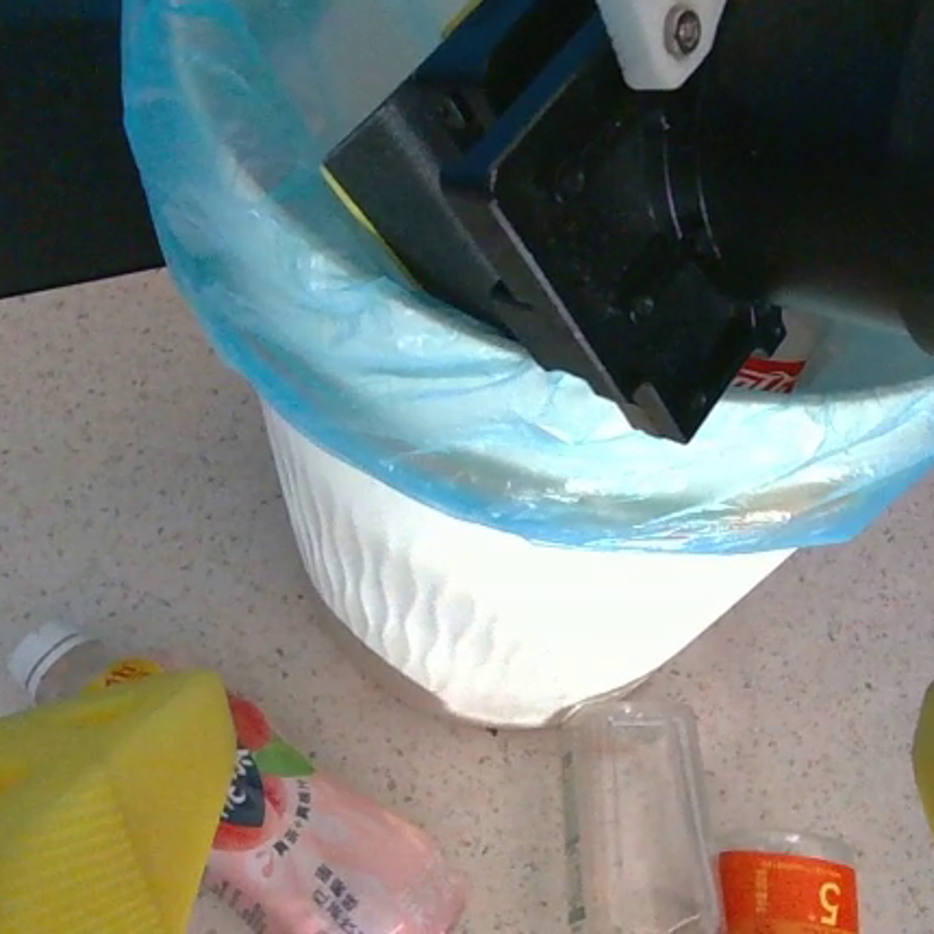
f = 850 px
- L/R offset to the pink bottle at 309,859: 9.6 cm left
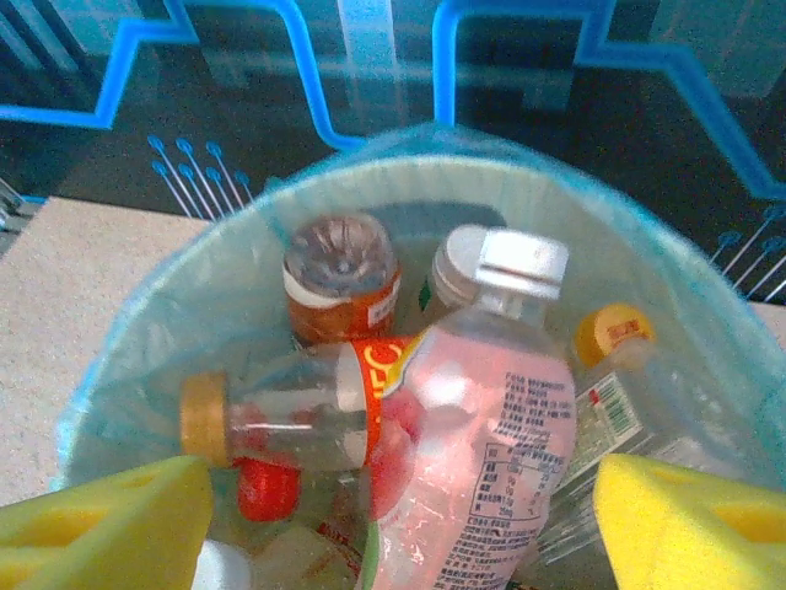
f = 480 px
- L/R offset to the bin at 161,320: 10.3 cm left
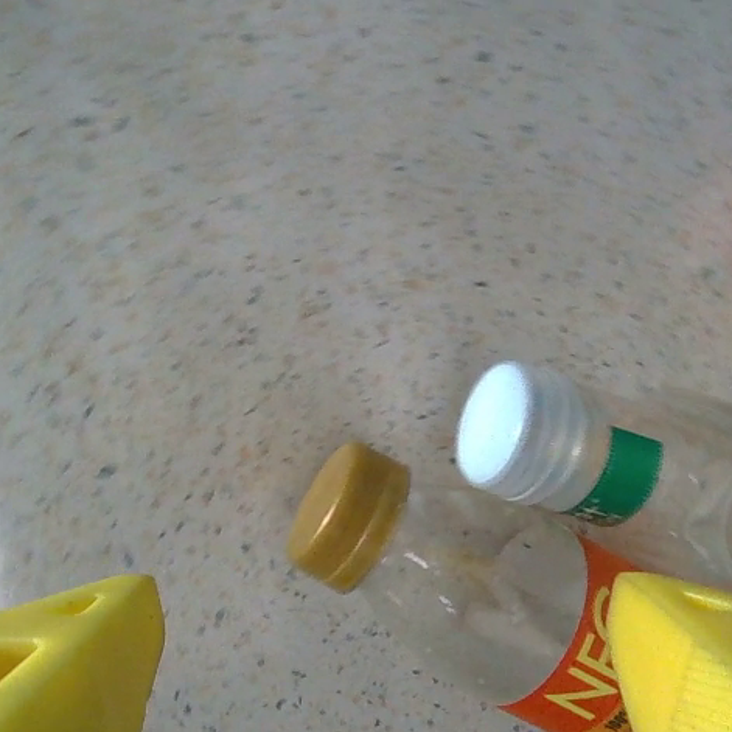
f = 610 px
- L/R offset to the gold-capped bottle at 453,580: 2.0 cm right
